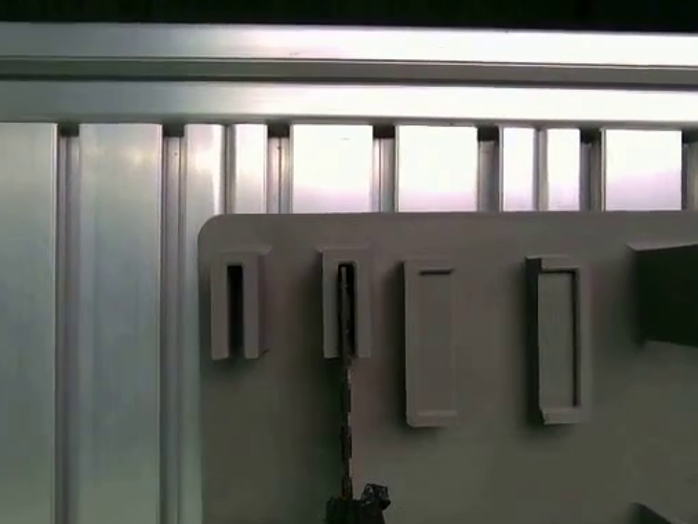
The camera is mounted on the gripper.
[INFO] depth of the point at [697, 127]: 8.6 inches.
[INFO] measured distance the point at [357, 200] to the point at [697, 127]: 5.3 inches.
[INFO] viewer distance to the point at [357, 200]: 8.1 inches.
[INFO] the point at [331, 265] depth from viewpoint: 6.9 inches.
